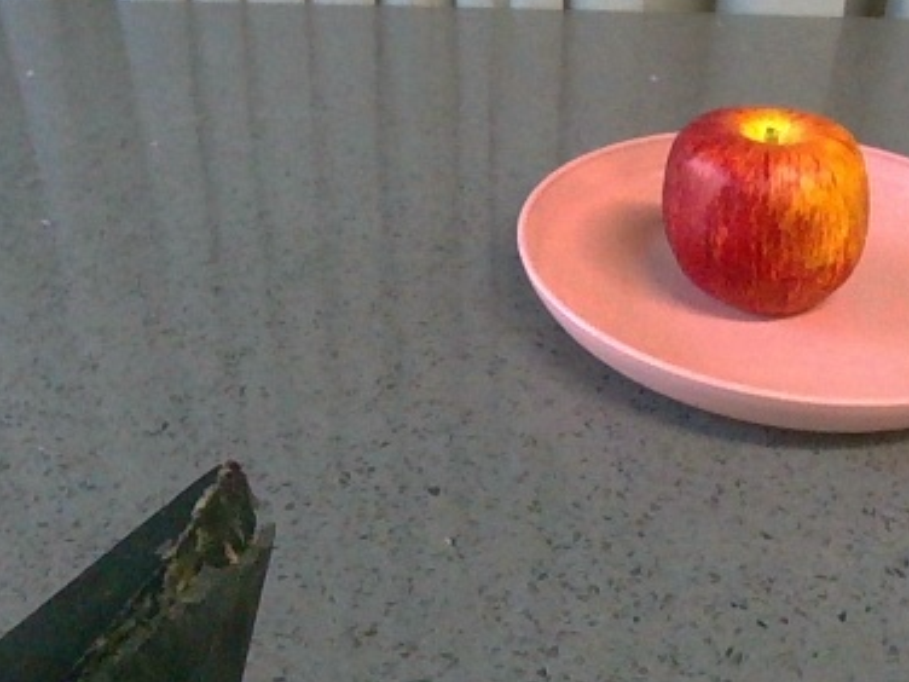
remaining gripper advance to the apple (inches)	8.1
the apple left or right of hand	right
